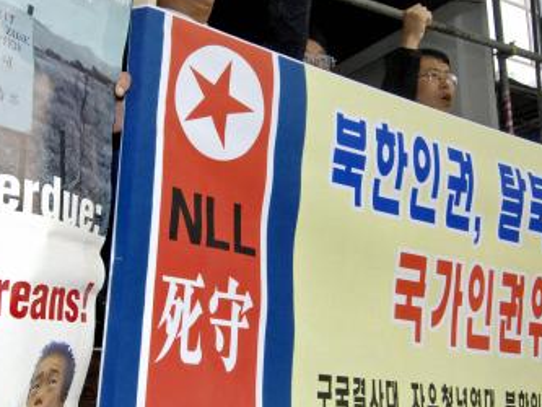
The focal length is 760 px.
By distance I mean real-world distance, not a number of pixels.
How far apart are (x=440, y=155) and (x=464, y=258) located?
0.27m

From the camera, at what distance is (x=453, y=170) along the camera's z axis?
2.06 meters

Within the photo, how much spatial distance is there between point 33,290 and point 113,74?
47 cm

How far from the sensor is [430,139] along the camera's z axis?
2038mm

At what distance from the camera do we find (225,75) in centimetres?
163

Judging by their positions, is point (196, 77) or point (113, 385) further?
point (196, 77)

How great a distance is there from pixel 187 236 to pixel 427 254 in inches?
28.4

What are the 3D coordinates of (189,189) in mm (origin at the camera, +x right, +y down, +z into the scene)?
(-161, -27, 1493)

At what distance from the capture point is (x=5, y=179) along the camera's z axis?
119cm

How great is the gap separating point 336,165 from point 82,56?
66 centimetres

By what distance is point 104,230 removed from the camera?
139 cm

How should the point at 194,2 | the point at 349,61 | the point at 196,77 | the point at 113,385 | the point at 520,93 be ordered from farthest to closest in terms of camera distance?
the point at 520,93 → the point at 349,61 → the point at 194,2 → the point at 196,77 → the point at 113,385

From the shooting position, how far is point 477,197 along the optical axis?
82.6 inches

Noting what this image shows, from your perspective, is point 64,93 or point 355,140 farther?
point 355,140

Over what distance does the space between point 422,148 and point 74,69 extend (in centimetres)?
98

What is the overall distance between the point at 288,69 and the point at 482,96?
168 inches

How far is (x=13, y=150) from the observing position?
3.99 ft

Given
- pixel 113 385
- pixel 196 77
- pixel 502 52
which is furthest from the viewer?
pixel 502 52

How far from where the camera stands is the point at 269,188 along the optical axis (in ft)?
5.39

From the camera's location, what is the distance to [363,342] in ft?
5.67

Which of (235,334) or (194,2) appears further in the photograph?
(194,2)

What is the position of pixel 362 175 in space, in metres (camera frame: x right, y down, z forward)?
(0.21, -0.07, 1.84)

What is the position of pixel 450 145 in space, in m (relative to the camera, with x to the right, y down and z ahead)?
(0.46, -0.15, 2.08)
